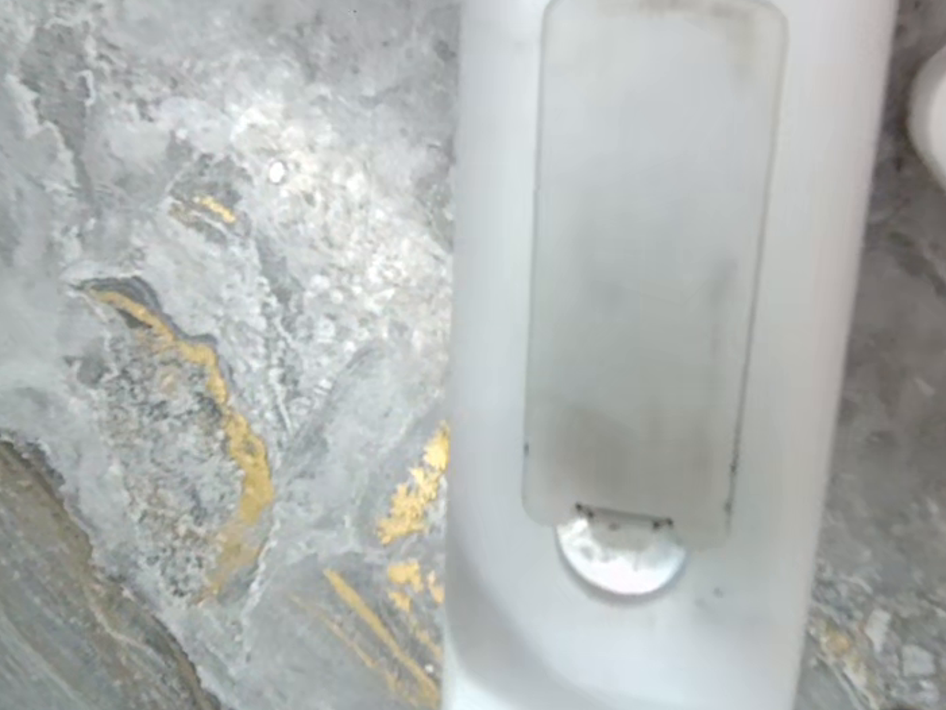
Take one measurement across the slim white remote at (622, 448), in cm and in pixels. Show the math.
Physical size ≈ 4.6 cm
Opposite edges: (454, 442), (829, 456)
Apparent size = sqrt((829 - 454)^2 + (456 - 442)^2) = 375 px
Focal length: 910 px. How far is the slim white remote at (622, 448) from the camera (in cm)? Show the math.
Distance = focal length * physical size / apparent size = 910 * 4.6 / 375 = 11.2 cm
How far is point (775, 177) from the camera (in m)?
0.098
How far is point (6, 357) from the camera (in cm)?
14.9
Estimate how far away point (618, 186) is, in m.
0.102
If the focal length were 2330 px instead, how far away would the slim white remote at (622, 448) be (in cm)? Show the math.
Distance = focal length * physical size / apparent size = 2330 * 4.6 / 375 = 28.6 cm
